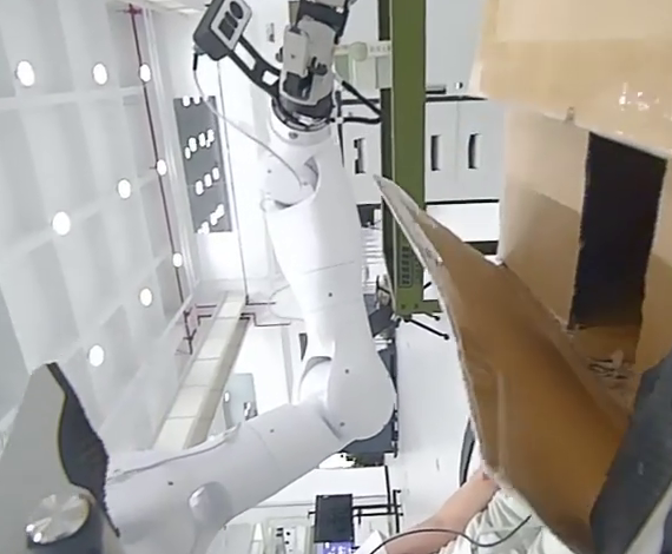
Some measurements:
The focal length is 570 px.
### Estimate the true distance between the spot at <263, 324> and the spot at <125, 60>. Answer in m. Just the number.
3.56

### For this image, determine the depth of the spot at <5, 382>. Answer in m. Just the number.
4.88

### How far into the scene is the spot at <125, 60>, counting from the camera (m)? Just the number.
7.09

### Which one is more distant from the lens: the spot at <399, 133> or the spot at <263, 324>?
spot at <263, 324>

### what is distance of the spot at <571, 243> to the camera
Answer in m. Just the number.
0.27

